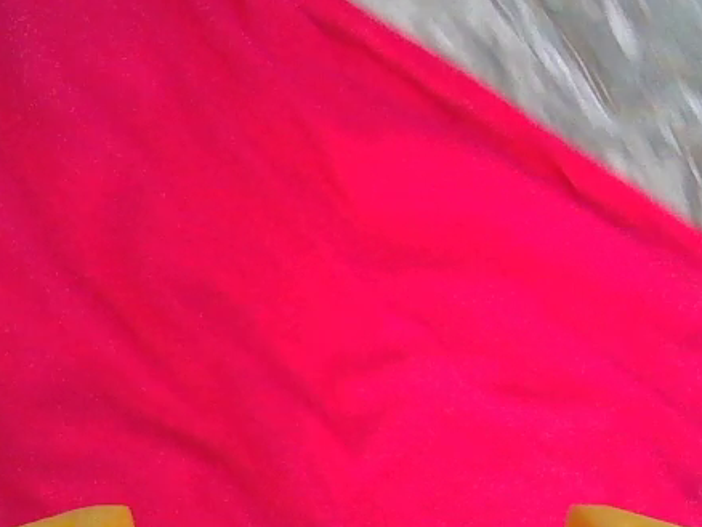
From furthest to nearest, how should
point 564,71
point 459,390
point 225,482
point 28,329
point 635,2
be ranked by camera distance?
point 635,2, point 564,71, point 459,390, point 225,482, point 28,329

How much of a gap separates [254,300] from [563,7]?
18.7 centimetres

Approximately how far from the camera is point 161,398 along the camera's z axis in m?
0.192

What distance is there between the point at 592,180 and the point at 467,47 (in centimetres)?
8.0

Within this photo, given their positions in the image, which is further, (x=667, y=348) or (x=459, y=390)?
(x=667, y=348)

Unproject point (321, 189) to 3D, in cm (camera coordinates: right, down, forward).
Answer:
(-1.0, -2.5, 22.1)

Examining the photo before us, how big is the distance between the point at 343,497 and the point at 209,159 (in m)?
0.124

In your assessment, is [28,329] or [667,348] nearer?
[28,329]

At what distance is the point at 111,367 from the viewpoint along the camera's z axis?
0.187 m

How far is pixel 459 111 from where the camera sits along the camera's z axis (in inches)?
9.79

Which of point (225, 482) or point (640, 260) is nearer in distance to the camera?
point (225, 482)

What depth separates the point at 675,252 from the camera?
0.297 m

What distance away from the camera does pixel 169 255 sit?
197 millimetres

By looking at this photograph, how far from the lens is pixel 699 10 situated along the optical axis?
1.039ft

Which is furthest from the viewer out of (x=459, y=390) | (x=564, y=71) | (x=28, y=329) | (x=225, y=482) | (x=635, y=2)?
(x=635, y=2)

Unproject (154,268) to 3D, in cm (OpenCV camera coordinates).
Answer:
(-6.1, 0.2, 19.4)

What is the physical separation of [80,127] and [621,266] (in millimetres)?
224

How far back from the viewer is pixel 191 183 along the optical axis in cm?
20.1

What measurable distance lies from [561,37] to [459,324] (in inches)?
5.27

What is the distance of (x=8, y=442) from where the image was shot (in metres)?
0.173

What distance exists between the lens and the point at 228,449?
20.0 centimetres

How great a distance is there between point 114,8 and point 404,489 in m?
0.187

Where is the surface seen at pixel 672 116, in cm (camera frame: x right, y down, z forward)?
(15.2, -7.0, 30.4)
